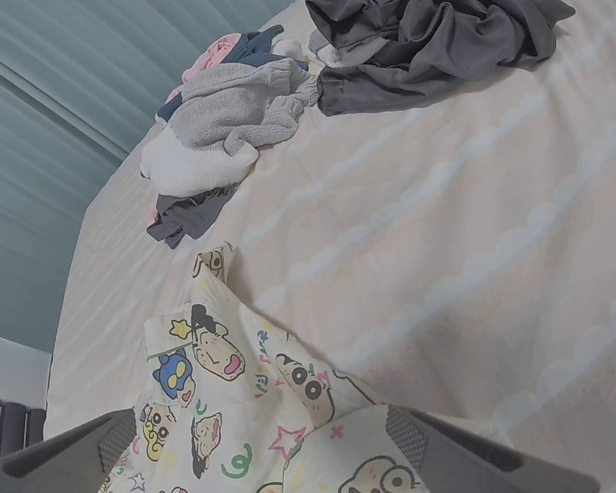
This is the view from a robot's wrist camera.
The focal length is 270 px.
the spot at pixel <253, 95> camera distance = 32.9 centimeters
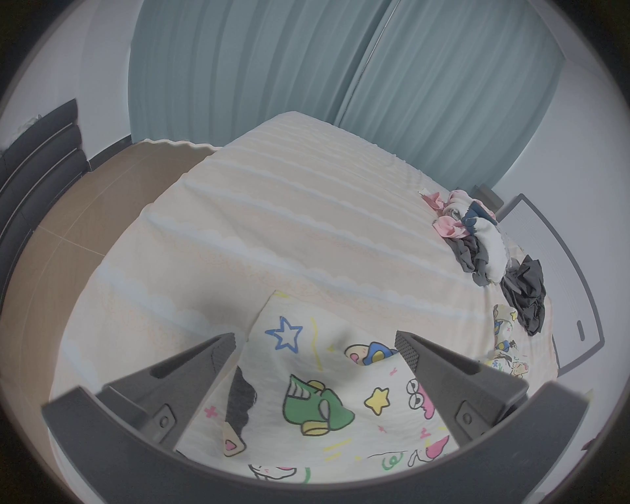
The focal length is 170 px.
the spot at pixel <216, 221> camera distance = 16.6 centimeters
